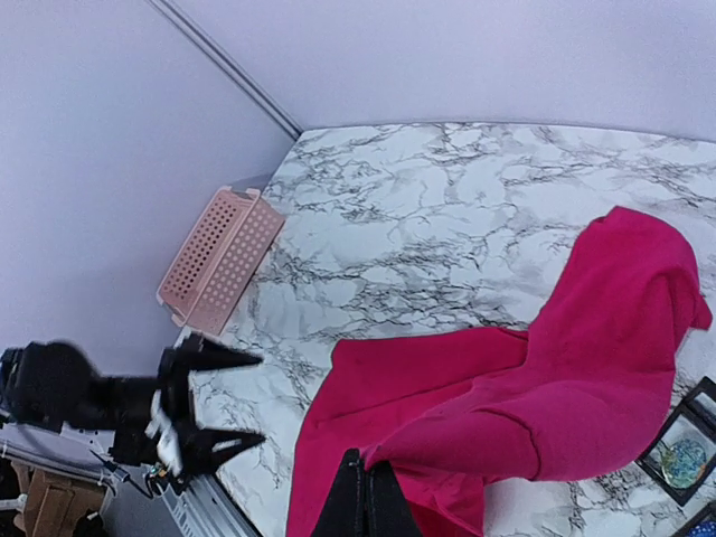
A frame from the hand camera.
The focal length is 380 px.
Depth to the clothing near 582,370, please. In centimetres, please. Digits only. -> 30.2
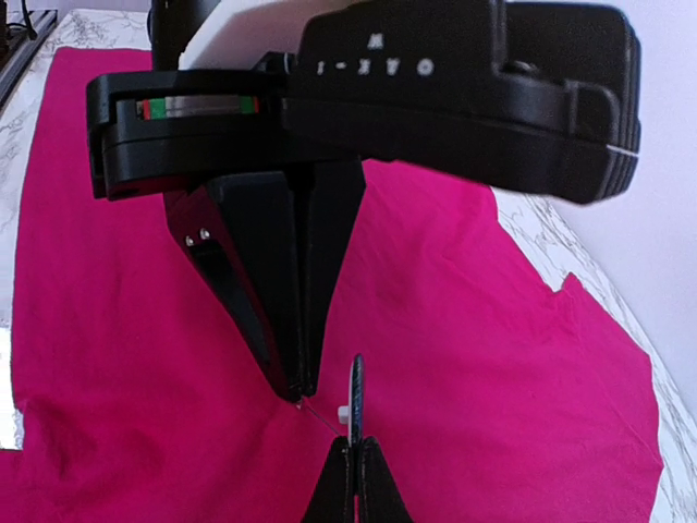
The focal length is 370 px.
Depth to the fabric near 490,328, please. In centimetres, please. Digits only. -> 26.8
